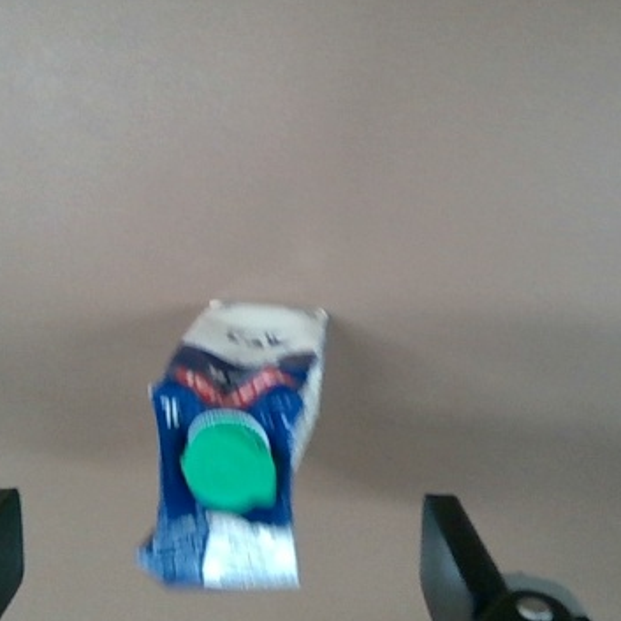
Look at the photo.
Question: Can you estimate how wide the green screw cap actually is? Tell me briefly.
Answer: 3.3 cm wide.

